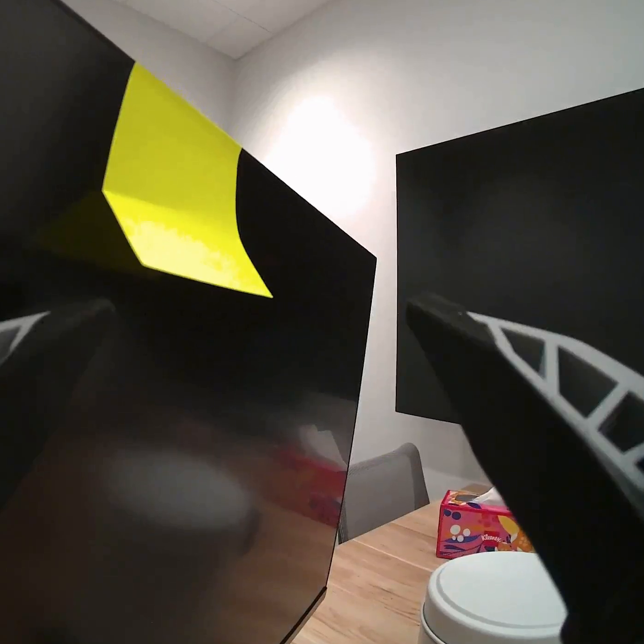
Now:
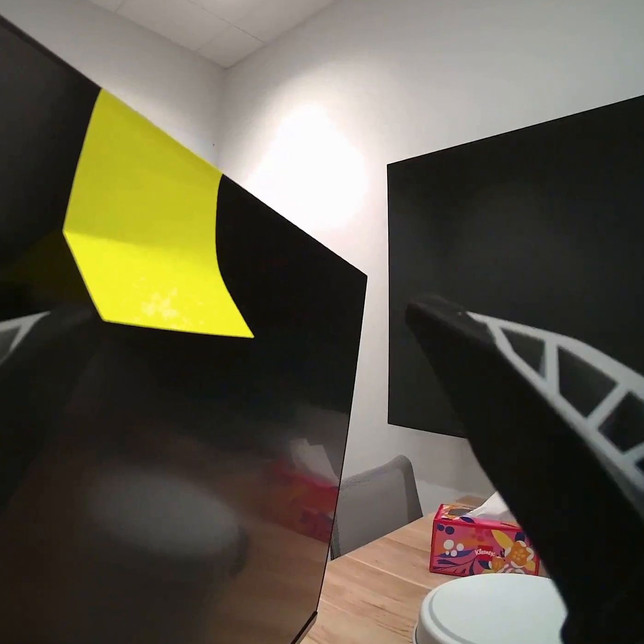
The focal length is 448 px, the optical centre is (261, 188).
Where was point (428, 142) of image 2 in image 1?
[436, 133]
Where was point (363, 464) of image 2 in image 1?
[371, 451]
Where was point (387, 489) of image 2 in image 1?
[394, 476]
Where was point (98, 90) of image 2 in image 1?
[132, 63]
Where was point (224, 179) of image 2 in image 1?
[243, 154]
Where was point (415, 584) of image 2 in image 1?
[422, 568]
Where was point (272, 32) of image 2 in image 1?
[281, 23]
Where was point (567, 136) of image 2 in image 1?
[576, 126]
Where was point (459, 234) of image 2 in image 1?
[468, 224]
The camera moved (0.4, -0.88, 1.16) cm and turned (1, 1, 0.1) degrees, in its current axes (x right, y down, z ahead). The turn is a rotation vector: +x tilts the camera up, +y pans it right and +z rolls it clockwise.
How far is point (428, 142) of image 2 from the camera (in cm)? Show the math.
Match in image 1: (436, 133)
Lens distortion: small
Corrected for the turn = (436, 133) rotated by (-1, -1, -0.1) degrees = (427, 141)
Parallax in x = 427 − 428 = -1 px, too small to triangulate
Depth by eye ≈ 180.7 cm
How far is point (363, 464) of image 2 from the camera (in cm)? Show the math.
Match in image 1: (371, 451)
Lens distortion: too large to triangulate
Depth by eye ≈ 168.2 cm
